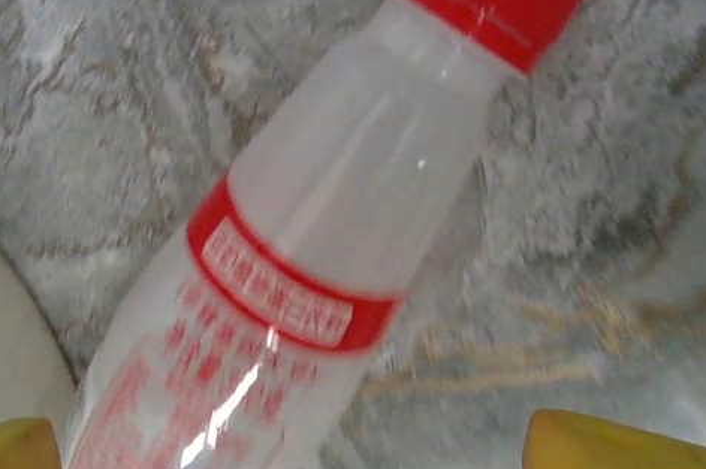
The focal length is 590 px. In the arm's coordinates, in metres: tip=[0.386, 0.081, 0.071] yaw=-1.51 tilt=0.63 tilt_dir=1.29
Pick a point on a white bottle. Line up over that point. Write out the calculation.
White bottle: pixel (235, 353)
Where the gripper would land: (352, 388)
Error right in the image: about -0.015 m
Error up in the image: about 0.009 m
Image right, in the arm's axes = (cos(yaw), sin(yaw)) = (cos(-1.51), sin(-1.51)) = (0.061, -0.998)
Image up, in the arm's axes = (-sin(yaw), cos(yaw)) = (0.998, 0.061)
Move = error right * image right + error up * image up = -0.015 * (0.061, -0.998) + 0.009 * (0.998, 0.061) = (0.008, 0.016) m
New position = tip + move = (0.386, 0.081) + (0.008, 0.016) = (0.394, 0.097) m
Distance to move = sqrt(0.008^2 + 0.016^2) = 0.018 m
Lined up to begin with (within 0.02 m)? 0.018 < 0.02, so yes
